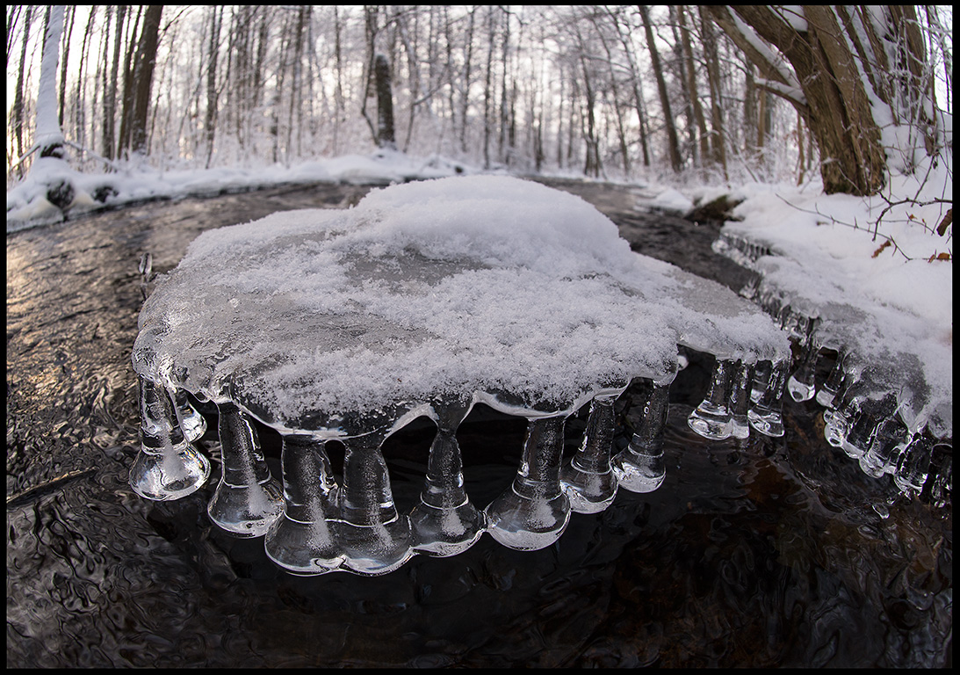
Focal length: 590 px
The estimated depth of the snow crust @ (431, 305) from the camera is 43 cm.
